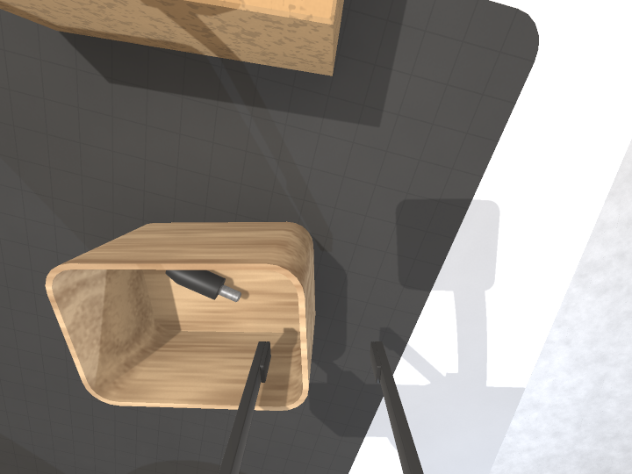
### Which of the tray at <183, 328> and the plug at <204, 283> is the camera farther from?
The tray

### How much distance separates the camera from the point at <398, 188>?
12.9 cm

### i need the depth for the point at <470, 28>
10.7 cm

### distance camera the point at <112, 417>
19.2 cm

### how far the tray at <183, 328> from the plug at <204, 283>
4.4 cm

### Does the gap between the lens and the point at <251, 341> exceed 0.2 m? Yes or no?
No

